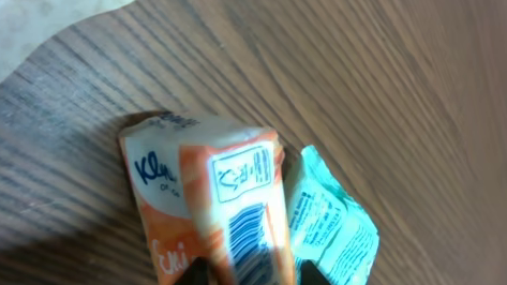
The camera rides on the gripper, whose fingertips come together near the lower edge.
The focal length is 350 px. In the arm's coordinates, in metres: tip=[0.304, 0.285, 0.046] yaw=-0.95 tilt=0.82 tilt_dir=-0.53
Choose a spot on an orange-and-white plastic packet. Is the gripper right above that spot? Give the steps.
Orange-and-white plastic packet: pixel (229, 204)
Where the gripper would land: (256, 276)
Error right in the picture ≈ -0.011 m
Error up in the picture ≈ 0.023 m
Picture right, in the arm's axes = (cos(yaw), sin(yaw)) = (cos(-0.95), sin(-0.95)) = (0.582, -0.813)
Picture up, in the arm's axes = (-sin(yaw), cos(yaw)) = (0.813, 0.582)
Move = error right × picture right + error up × picture up = -0.011 × (0.582, -0.813) + 0.023 × (0.813, 0.582) = (0.012, 0.022) m
New position = tip + move = (0.304, 0.285) + (0.012, 0.022) = (0.316, 0.307) m
Distance to move = √(0.012² + 0.022²) = 0.025 m
Lined up (within 0.02 m)? 0.025 ≥ 0.02, so no
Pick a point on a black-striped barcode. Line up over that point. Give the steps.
Black-striped barcode: pixel (252, 245)
Where the gripper would land: (256, 276)
Error right in the picture ≈ -0.005 m
Error up in the picture ≈ 0.011 m
Picture right, in the arm's axes = (cos(yaw), sin(yaw)) = (cos(-0.95), sin(-0.95)) = (0.582, -0.813)
Picture up, in the arm's axes = (-sin(yaw), cos(yaw)) = (0.813, 0.582)
Move = error right × picture right + error up × picture up = -0.005 × (0.582, -0.813) + 0.011 × (0.813, 0.582) = (0.006, 0.010) m
New position = tip + move = (0.304, 0.285) + (0.006, 0.010) = (0.310, 0.295) m
Distance to move = √(0.006² + 0.010²) = 0.012 m
Lined up to begin with (within 0.02 m)? 0.012 < 0.02, so yes
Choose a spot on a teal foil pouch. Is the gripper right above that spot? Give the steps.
Teal foil pouch: pixel (330, 226)
Where the gripper would land: (256, 276)
Error right in the picture ≈ 0.067 m
Error up in the picture ≈ -0.008 m (measured parallel to the ground, though from here the point appears above the landing spot)
Picture right, in the arm's axes = (cos(yaw), sin(yaw)) = (cos(-0.95), sin(-0.95)) = (0.582, -0.813)
Picture up, in the arm's axes = (-sin(yaw), cos(yaw)) = (0.813, 0.582)
Move = error right × picture right + error up × picture up = 0.067 × (0.582, -0.813) + (-0.008) × (0.813, 0.582) = (0.032, -0.059) m
New position = tip + move = (0.304, 0.285) + (0.032, -0.059) = (0.336, 0.226) m
Distance to move = √(0.032² + (-0.059)²) = 0.067 m
Lined up (within 0.02 m)? 0.067 ≥ 0.02, so no
